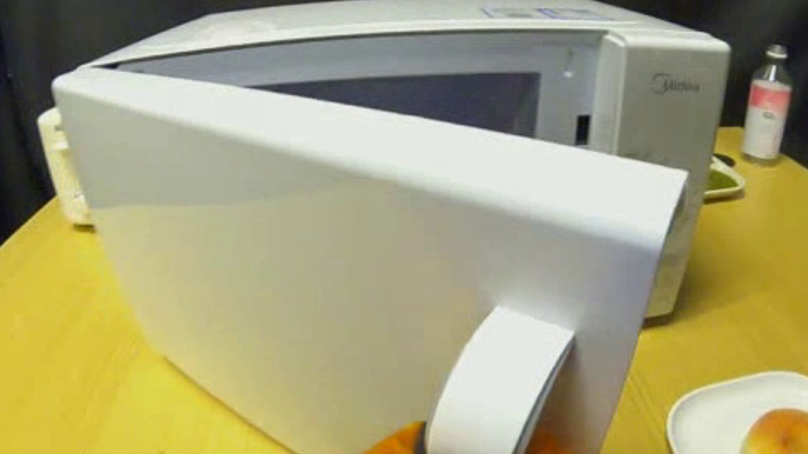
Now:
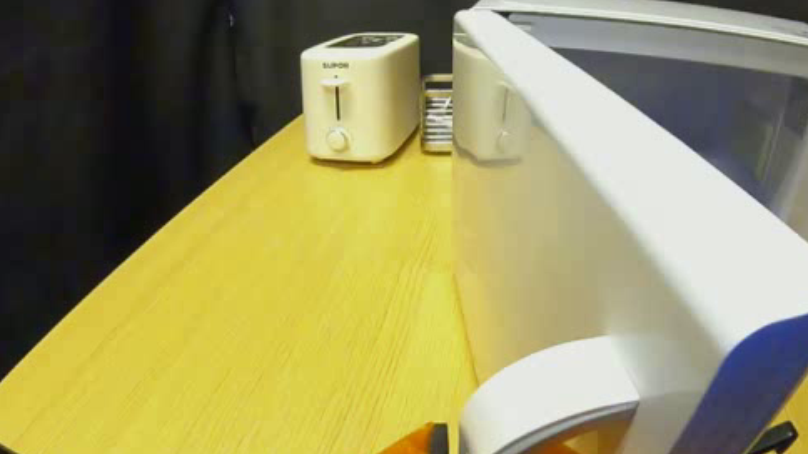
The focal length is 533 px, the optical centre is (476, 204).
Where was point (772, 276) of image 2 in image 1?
moved
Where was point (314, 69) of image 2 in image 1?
[49, 133]
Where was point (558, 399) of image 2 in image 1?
moved
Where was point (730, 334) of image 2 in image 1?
moved
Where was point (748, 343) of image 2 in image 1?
moved
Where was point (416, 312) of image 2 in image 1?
[112, 402]
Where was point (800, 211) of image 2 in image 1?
hidden
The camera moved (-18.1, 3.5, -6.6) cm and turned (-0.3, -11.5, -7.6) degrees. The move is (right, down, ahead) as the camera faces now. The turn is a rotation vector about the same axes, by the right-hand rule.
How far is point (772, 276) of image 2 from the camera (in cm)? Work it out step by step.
Match in image 1: it moved, so can't triangulate
Depth ≈ 8.7 cm
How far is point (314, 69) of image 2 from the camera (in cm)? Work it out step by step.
Match in image 1: (49, 133)
Lens distortion: too large to triangulate
Depth ≈ 63.5 cm
